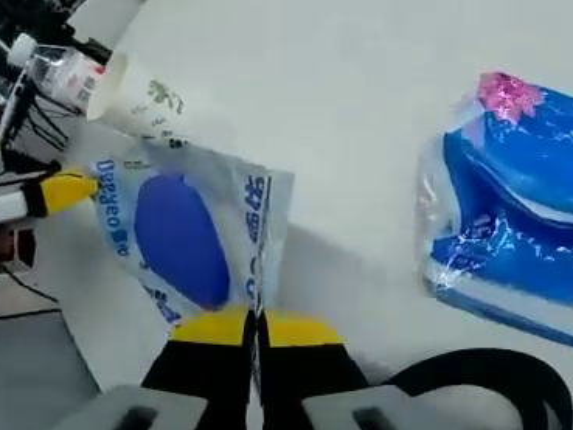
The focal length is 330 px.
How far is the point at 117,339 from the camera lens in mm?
254

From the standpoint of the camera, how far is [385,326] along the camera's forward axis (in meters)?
0.144

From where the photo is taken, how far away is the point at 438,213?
4.93 inches

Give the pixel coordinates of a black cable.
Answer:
(517, 387)

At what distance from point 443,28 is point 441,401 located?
20.3 cm

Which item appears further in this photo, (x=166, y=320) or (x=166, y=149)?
(x=166, y=320)

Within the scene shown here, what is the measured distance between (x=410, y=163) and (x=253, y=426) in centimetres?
17.0

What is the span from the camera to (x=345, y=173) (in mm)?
179

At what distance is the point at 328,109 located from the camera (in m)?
0.198

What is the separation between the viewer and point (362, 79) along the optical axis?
0.188 m

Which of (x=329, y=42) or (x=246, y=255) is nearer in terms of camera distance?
(x=246, y=255)

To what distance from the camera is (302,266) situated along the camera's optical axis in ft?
0.586

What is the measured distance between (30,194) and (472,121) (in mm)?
293

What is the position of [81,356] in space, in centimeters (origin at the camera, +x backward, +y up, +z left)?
(-28.7, -16.7, 21.8)

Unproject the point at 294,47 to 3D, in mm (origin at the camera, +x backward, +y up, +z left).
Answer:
(-231, 130, -8)

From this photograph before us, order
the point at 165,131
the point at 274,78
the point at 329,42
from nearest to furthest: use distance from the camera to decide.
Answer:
the point at 329,42 < the point at 274,78 < the point at 165,131

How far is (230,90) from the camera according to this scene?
0.851 feet

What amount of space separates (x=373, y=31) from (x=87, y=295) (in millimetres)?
370

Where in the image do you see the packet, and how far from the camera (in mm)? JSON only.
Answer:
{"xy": [182, 241], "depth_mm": 172}

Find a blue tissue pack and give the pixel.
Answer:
(564, 241)

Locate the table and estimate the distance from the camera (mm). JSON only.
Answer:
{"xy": [395, 22], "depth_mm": 184}
